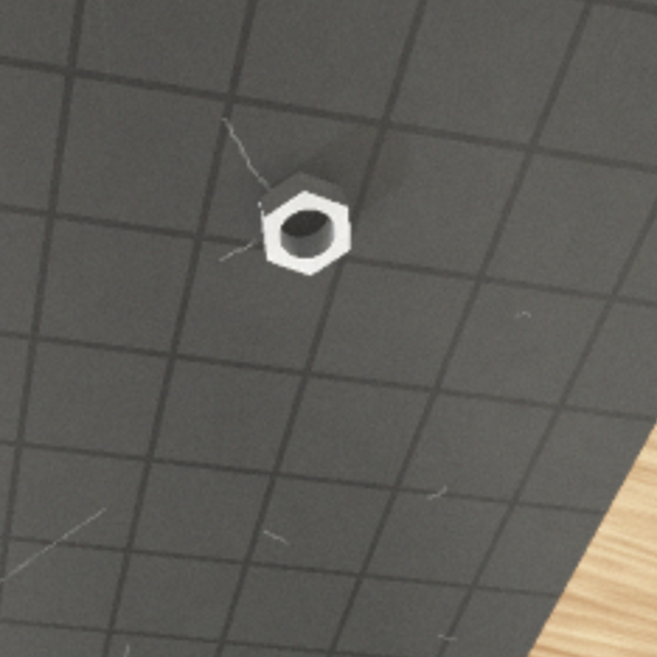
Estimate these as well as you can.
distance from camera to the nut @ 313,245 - 9.1 inches
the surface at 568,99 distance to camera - 8.9 inches
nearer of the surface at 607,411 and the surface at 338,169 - The surface at 338,169
